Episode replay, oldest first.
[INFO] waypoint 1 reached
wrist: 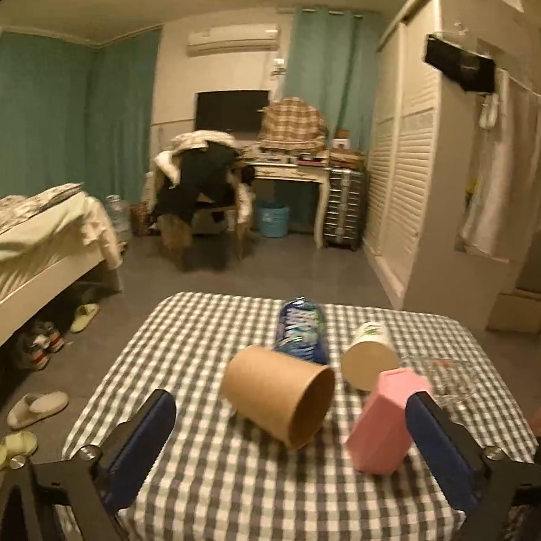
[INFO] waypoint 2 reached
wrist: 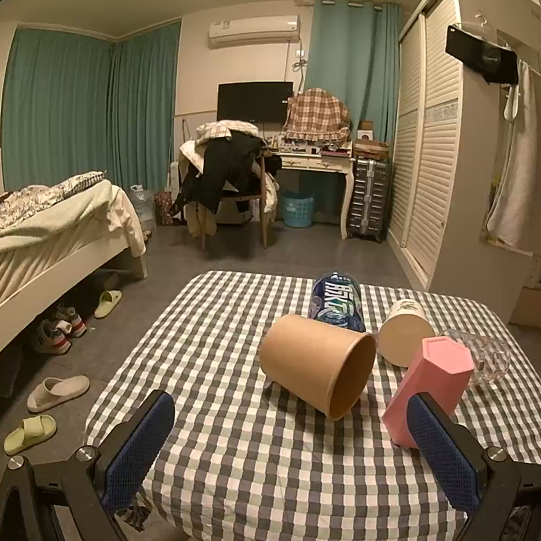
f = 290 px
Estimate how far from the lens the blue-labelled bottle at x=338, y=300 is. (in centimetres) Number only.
33
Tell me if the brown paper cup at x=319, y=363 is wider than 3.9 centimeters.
yep
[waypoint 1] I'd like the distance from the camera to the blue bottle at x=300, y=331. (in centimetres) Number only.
33
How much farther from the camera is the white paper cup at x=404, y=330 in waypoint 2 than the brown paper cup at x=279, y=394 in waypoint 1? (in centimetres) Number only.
8
